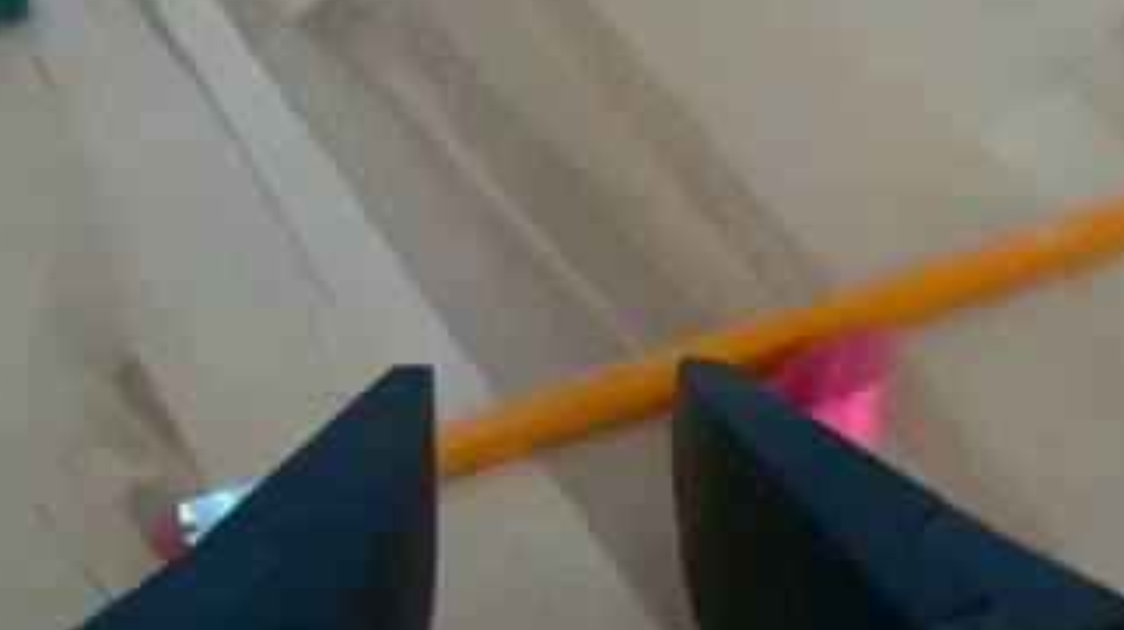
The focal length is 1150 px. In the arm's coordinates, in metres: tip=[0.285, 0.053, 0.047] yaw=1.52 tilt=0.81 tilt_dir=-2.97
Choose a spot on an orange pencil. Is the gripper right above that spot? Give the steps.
Orange pencil: pixel (618, 397)
Spot straight below the gripper: (610, 519)
Gap right in the image ≈ 0.003 m
Gap up in the image ≈ 0.017 m
Image right, in the arm's axes = (cos(yaw), sin(yaw)) = (cos(1.52), sin(1.52)) = (0.051, 0.999)
Image up, in the arm's axes = (-sin(yaw), cos(yaw)) = (-0.999, 0.051)
Move = gap right × image right + gap up × image up = 0.003 × (0.051, 0.999) + 0.017 × (-0.999, 0.051) = (-0.017, 0.004) m
Goal = tip + move = (0.285, 0.053) + (-0.017, 0.004) = (0.268, 0.057) m
Distance to move = √((-0.017)² + 0.004²) = 0.017 m
Lined up (within 0.02 m)? 0.017 < 0.02, so yes
